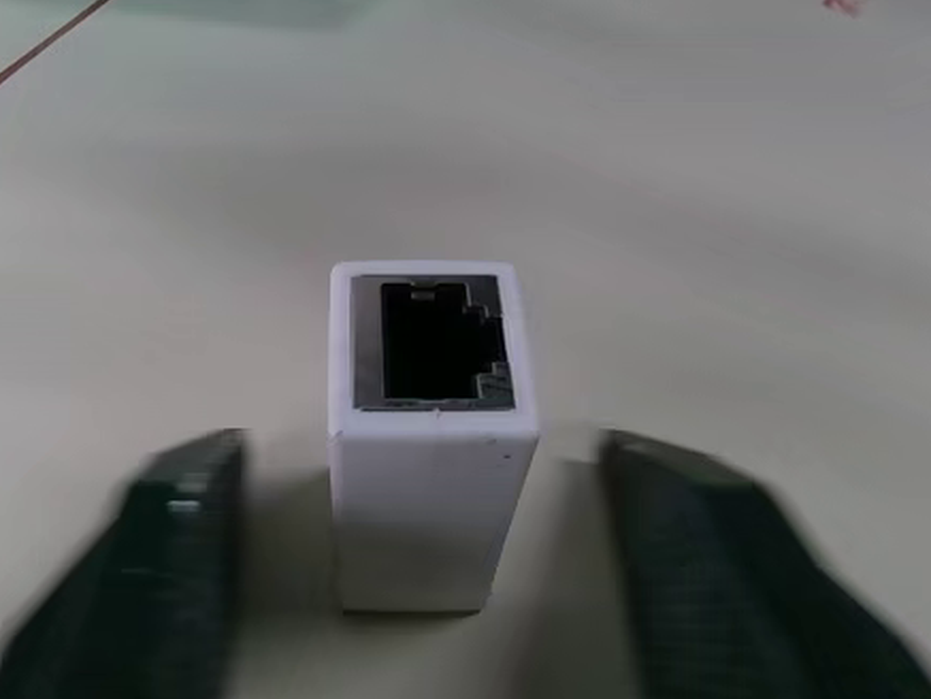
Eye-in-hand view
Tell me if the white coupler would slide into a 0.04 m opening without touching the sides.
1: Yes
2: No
1
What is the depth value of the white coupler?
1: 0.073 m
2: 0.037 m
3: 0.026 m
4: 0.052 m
1
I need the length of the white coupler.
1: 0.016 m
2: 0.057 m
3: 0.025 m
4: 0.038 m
4
